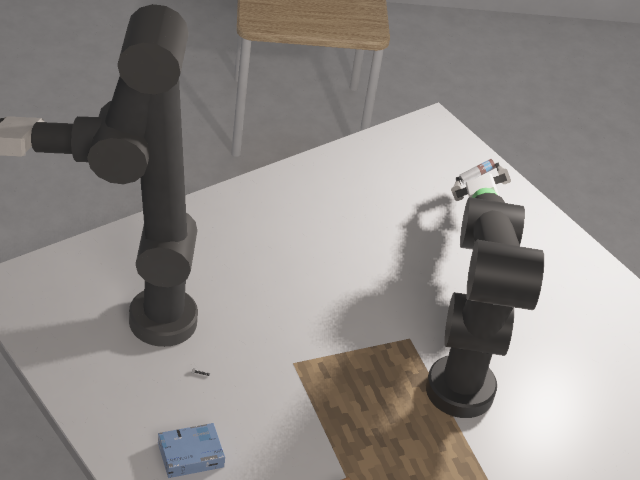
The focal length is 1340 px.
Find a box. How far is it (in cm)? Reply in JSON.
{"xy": [191, 450], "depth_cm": 210.1}
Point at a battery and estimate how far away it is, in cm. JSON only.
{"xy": [477, 171], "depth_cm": 255.2}
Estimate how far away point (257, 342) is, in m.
2.318
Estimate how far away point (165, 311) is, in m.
2.258
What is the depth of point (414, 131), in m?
2.797
